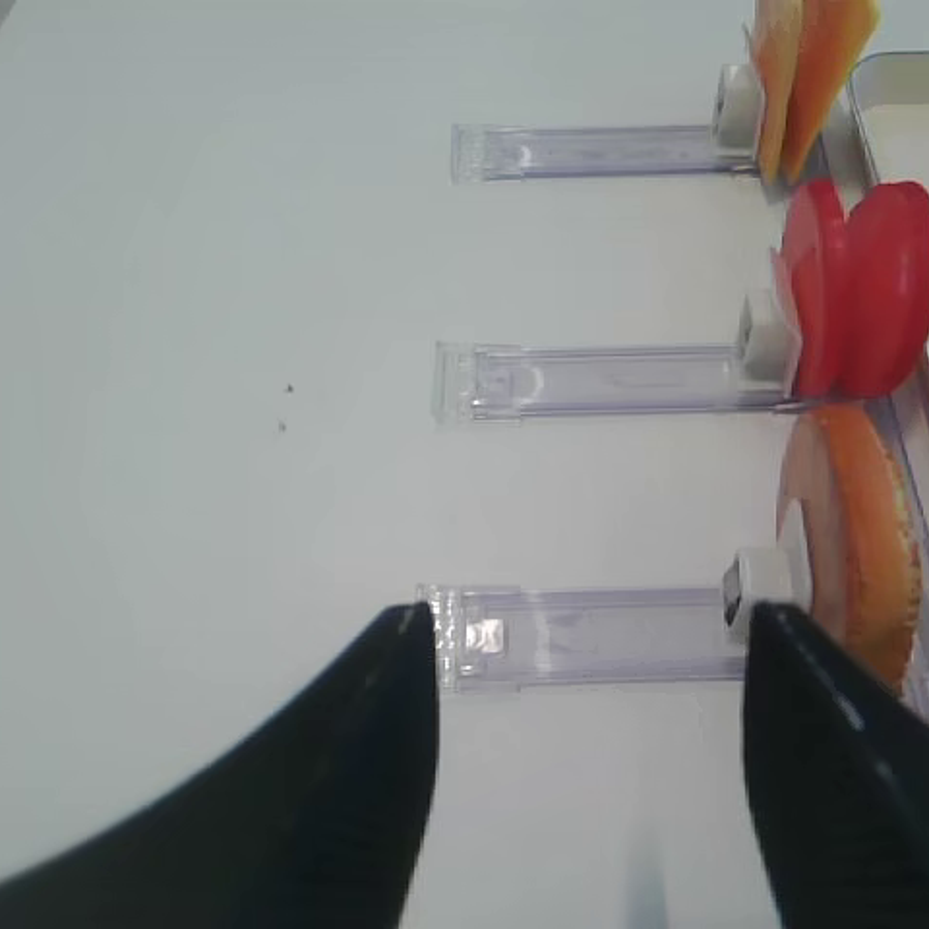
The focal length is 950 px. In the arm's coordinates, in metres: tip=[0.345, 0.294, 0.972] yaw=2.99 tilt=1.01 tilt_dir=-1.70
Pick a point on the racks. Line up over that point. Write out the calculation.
Racks: at (583, 635)
Going straight down, the gripper lands at: (616, 917)
Offset right in the image ≈ -0.008 m
Offset up in the image ≈ 0.088 m
Image right, in the arm's axes = (cos(yaw), sin(yaw)) = (cos(2.99), sin(2.99)) = (-0.989, 0.151)
Image up, in the arm's axes = (-sin(yaw), cos(yaw)) = (-0.151, -0.989)
Move = offset right × image right + offset up × image up = -0.008 × (-0.989, 0.151) + 0.088 × (-0.151, -0.989) = (-0.005, -0.088) m
New position = tip + move = (0.345, 0.294) + (-0.005, -0.088) = (0.340, 0.206) m
Distance to move = √((-0.005)² + (-0.088)²) = 0.088 m
Lined up before the move (within 0.02 m)? 0.088 ≥ 0.02, so no
